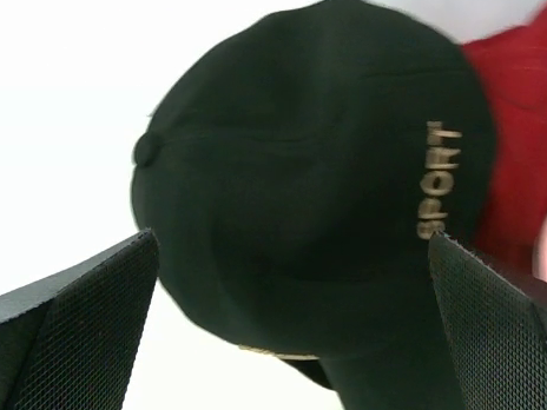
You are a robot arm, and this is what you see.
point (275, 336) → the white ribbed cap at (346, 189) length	White ribbed cap not found.
black cap pixel	(317, 182)
point (224, 243) depth (from camera)	19 centimetres.
